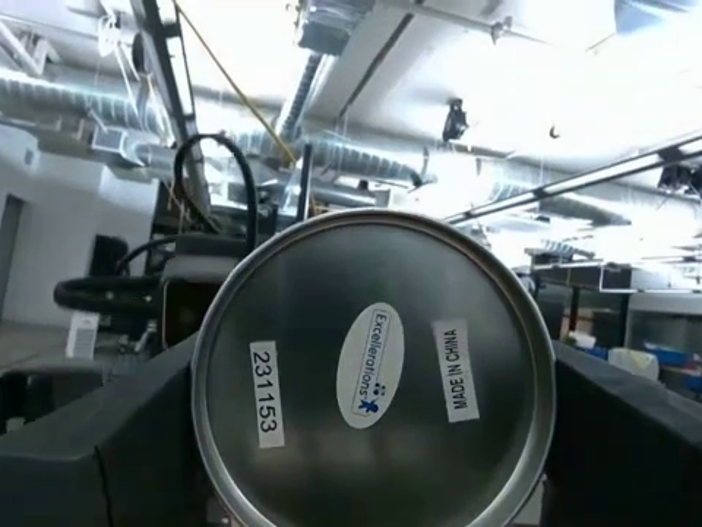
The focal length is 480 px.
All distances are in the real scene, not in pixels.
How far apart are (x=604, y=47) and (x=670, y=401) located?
387.0cm

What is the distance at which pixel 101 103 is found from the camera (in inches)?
167.59

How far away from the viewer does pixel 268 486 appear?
83mm

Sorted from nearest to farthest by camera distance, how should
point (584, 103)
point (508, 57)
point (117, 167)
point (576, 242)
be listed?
point (508, 57) < point (584, 103) < point (117, 167) < point (576, 242)

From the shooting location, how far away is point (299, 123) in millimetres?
4438

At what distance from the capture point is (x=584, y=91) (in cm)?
377.4

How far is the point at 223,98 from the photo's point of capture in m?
4.343

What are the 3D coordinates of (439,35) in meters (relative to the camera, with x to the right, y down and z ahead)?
(0.618, -1.602, 3.371)

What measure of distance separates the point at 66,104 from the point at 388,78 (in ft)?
9.854

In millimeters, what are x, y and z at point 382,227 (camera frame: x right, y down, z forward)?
(6, -7, 95)

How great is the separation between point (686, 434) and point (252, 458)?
66 millimetres

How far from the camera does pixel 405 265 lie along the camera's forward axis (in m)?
0.094

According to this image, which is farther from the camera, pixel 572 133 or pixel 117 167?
pixel 117 167

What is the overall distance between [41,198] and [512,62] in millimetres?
4557

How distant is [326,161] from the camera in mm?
4994

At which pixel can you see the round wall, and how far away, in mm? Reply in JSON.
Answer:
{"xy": [205, 395], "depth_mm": 84}

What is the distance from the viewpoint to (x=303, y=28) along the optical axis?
3165mm

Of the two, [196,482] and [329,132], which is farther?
[329,132]
